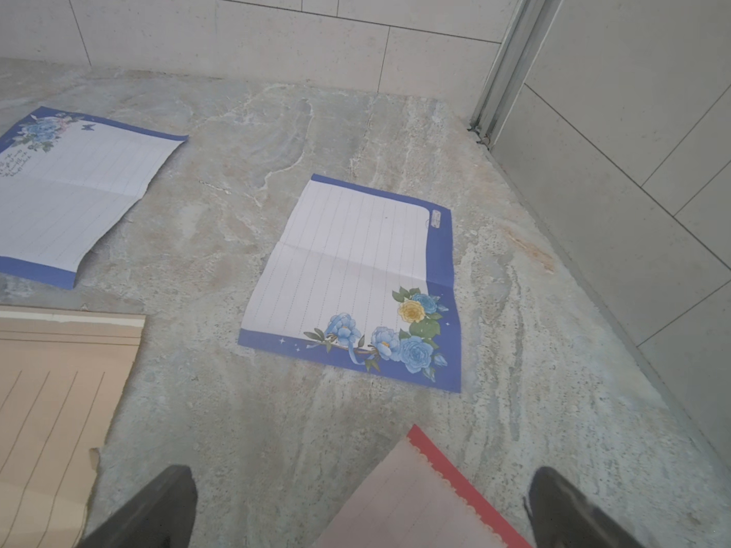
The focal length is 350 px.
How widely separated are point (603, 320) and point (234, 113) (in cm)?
37.0

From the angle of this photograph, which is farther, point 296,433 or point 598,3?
point 598,3

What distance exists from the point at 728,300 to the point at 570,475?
18.0 cm

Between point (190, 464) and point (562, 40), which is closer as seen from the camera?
point (190, 464)

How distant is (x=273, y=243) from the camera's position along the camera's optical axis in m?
0.245

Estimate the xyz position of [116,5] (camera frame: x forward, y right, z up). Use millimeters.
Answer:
(326, -235, 235)

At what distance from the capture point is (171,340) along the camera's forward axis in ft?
0.603

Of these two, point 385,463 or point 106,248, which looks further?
point 106,248

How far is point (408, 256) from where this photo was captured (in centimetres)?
26.1

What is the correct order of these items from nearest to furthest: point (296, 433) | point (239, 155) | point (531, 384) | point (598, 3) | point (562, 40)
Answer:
point (296, 433), point (531, 384), point (239, 155), point (598, 3), point (562, 40)

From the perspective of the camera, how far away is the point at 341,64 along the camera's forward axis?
1.354ft

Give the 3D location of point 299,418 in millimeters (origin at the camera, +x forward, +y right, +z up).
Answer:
(170, -33, -68)

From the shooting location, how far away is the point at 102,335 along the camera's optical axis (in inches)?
6.98

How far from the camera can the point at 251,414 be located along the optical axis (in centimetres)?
16.7

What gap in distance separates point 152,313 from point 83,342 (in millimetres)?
33

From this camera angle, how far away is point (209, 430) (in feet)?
0.522

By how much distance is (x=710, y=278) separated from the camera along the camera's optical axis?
25.6cm

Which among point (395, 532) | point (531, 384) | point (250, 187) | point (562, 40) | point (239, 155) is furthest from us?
point (562, 40)

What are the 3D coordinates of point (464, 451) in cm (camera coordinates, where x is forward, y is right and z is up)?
(17.6, 5.0, -8.5)

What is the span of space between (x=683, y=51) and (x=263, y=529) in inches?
15.86

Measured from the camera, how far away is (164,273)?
21.1 centimetres

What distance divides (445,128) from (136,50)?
1.108ft

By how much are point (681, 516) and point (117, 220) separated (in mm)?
367
